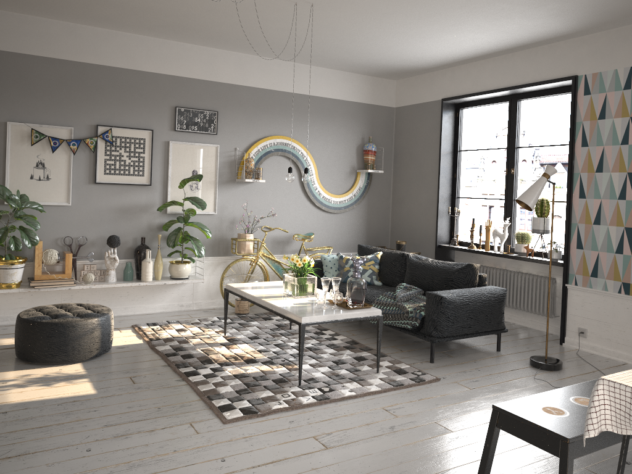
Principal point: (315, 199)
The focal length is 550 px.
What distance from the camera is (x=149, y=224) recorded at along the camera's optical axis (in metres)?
5.96

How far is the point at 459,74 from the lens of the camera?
6.63 m

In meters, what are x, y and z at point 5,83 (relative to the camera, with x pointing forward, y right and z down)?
(5.21, -2.97, -1.11)

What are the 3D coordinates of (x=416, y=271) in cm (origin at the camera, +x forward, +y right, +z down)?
(549, 102, 73)

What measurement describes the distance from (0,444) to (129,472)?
80 cm

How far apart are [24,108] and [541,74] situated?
5.19 meters

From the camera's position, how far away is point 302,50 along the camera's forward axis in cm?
621

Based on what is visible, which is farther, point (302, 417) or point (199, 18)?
point (199, 18)

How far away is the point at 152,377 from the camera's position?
157 inches

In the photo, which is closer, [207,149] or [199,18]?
[199,18]

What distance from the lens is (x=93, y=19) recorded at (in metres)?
5.35

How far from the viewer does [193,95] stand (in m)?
6.17

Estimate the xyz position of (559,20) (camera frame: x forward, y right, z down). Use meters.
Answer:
(4.82, 2.15, -1.59)

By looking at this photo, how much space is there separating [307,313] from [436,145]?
368cm

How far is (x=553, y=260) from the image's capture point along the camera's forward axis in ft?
17.9

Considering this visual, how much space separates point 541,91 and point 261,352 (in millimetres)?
3991

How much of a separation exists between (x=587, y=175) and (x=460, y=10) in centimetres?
200

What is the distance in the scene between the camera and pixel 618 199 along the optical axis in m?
4.93

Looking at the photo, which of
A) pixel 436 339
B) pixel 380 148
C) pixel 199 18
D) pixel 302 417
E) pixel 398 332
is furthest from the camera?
pixel 380 148

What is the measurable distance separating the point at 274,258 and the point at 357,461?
3.81 meters

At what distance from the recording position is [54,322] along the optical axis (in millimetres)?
4134

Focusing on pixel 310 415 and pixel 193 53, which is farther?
pixel 193 53

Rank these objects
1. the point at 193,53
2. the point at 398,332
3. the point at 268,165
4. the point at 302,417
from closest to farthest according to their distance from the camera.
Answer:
the point at 302,417
the point at 398,332
the point at 193,53
the point at 268,165
